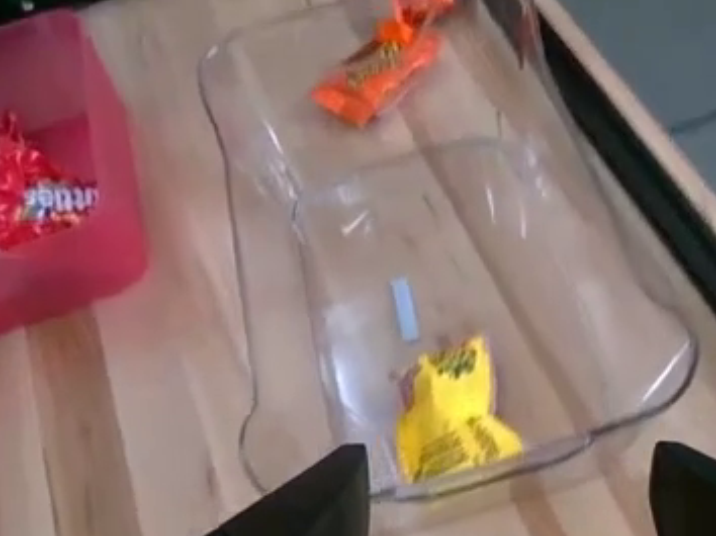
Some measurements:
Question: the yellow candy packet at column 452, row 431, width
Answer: Roughly 5.1 centimeters.

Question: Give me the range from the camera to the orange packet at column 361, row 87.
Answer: Roughly 43.2 centimeters.

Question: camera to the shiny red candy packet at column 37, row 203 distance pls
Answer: Roughly 39.5 centimeters.

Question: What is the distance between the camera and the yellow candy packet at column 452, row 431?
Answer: Roughly 30.8 centimeters.

